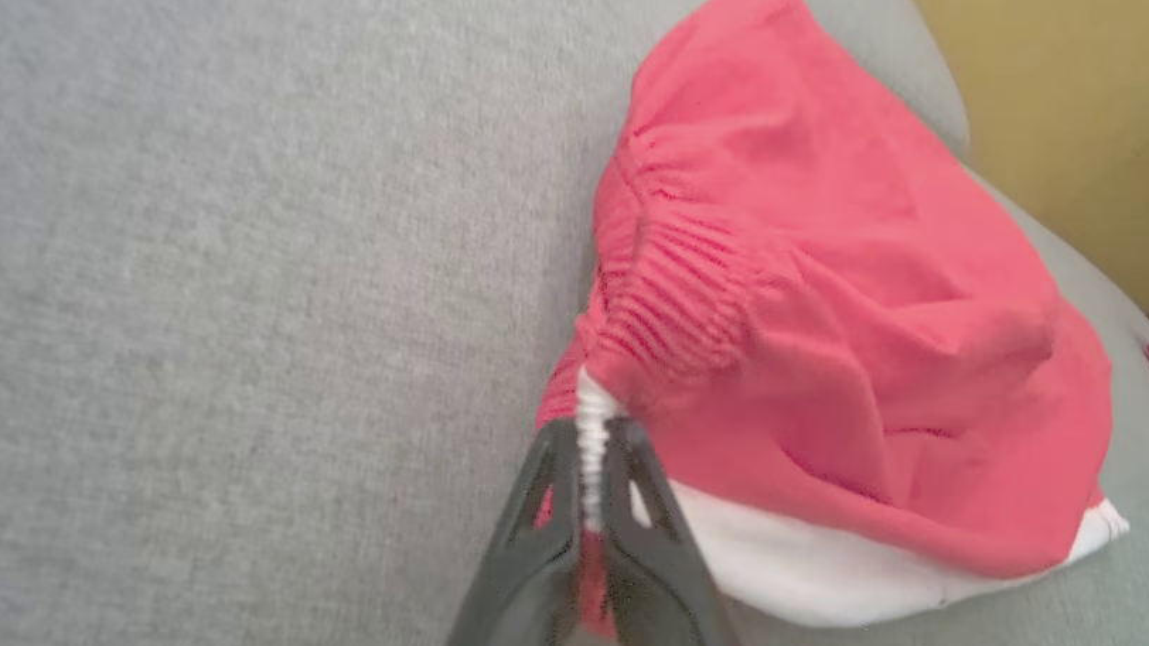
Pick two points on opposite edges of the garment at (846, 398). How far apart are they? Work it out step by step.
Real size ~ 16.6 cm
Edges: (617, 148), (1015, 581)
Size in pixels = sqrt((1015 - 617)**2 + (581 - 148)**2) = 588 px
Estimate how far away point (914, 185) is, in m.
0.243
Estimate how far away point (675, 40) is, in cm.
19.9
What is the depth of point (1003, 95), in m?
0.803
